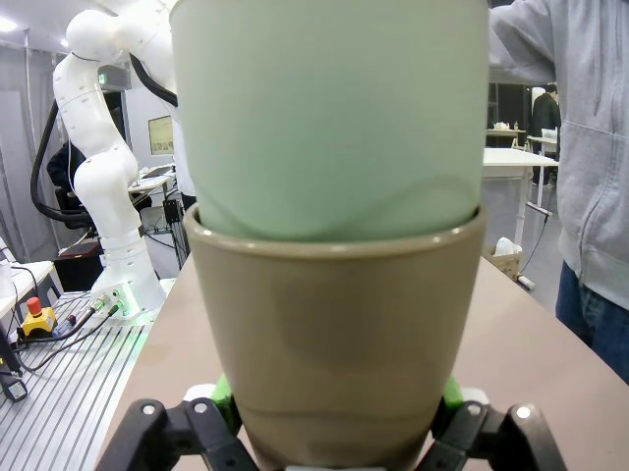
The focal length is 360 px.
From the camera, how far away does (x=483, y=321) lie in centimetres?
39.3

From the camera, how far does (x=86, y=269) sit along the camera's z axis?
2.056 meters

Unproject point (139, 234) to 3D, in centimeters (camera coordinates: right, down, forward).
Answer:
(-41.6, -3.1, 83.2)

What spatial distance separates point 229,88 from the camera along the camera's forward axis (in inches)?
2.42

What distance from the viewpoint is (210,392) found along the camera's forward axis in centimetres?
10.7

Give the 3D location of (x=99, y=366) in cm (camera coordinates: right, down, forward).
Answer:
(-45.7, 26.7, 67.7)

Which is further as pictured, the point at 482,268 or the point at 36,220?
the point at 36,220

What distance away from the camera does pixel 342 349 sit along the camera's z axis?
0.074 metres

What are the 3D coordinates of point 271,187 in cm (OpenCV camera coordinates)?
(-0.7, -1.1, 6.8)

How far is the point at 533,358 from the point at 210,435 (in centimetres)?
35.3

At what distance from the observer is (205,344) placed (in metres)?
0.485

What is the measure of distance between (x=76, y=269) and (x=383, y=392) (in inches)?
98.74

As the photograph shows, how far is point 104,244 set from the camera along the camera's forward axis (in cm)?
79.2

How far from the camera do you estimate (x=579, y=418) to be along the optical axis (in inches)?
8.73

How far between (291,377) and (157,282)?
911 millimetres

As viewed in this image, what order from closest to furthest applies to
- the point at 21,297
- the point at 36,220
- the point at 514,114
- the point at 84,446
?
the point at 84,446
the point at 21,297
the point at 36,220
the point at 514,114

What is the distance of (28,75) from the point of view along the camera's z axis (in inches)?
99.37

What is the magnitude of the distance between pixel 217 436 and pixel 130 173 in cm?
81.9

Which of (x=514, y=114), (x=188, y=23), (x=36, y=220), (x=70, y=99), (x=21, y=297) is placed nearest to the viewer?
(x=188, y=23)

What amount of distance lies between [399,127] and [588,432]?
12.63 inches

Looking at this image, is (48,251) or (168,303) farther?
(48,251)

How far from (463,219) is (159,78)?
80.0 cm
